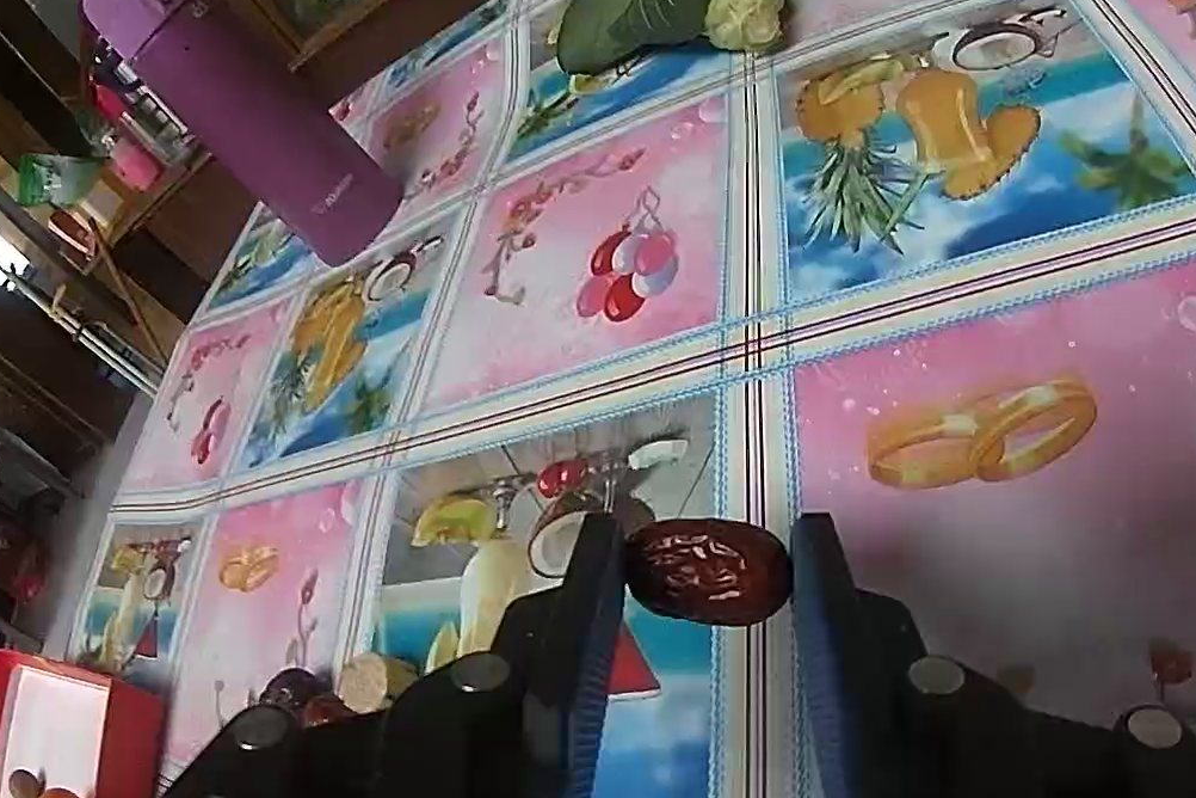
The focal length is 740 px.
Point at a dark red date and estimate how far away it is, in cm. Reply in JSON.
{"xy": [700, 570], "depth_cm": 11.9}
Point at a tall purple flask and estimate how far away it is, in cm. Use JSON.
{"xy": [149, 4], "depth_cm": 24.6}
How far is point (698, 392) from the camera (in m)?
0.203
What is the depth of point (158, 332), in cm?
169.6
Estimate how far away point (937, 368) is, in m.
0.173
